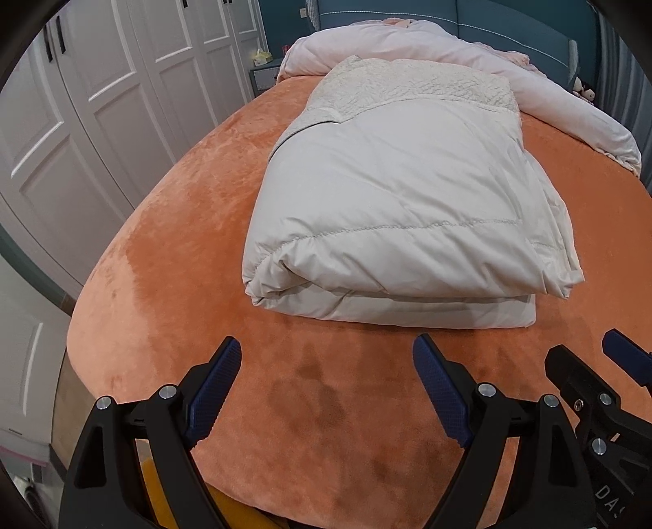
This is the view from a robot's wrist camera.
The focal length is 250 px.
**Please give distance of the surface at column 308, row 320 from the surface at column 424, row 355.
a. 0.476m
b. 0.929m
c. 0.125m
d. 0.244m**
c

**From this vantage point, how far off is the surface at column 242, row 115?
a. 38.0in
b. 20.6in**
b

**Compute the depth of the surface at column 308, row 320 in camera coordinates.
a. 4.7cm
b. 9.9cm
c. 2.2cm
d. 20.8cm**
d

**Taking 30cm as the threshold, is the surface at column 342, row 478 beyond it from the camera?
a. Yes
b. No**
b

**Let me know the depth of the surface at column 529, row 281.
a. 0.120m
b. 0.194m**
a

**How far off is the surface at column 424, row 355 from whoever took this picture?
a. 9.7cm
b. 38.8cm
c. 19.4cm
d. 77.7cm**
a

